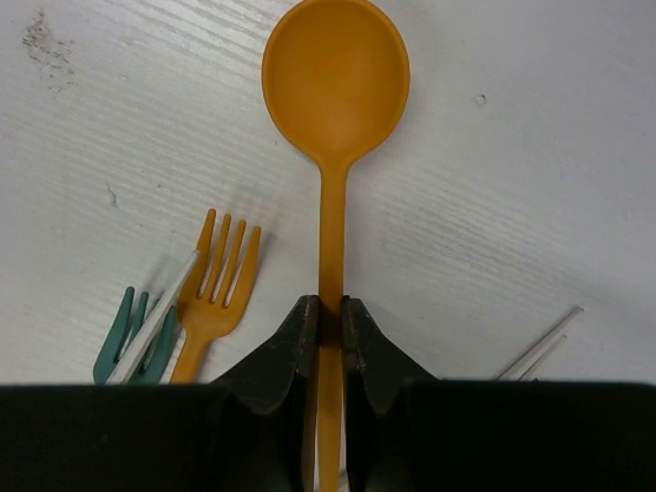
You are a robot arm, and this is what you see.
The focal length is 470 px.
depth order the orange spoon at x=334, y=73 vs the table at x=570, y=137 - farther - The table.
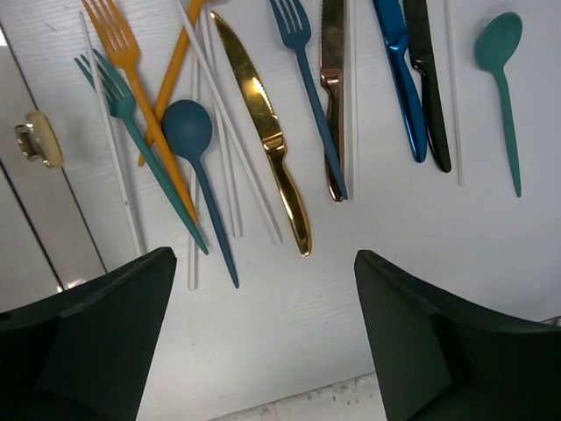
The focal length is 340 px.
depth order pixel x=135, y=325 vs pixel x=63, y=76 - farther - Pixel x=63, y=76.
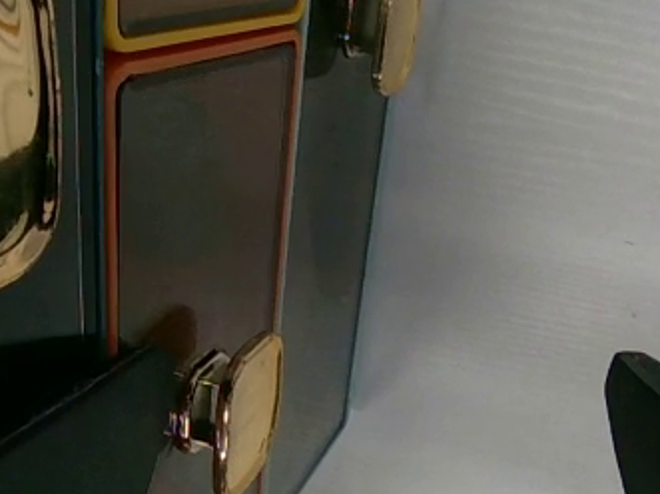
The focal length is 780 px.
depth order the gold handle at x=248, y=415 vs pixel x=383, y=124 - farther - Pixel x=383, y=124.
